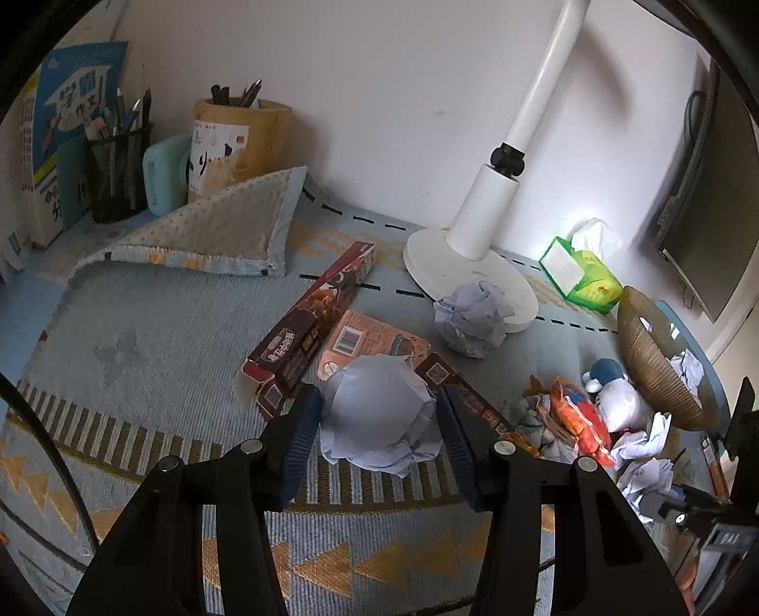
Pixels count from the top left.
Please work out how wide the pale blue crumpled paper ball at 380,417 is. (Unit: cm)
4.5
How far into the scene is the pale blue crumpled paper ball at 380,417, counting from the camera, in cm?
10.2
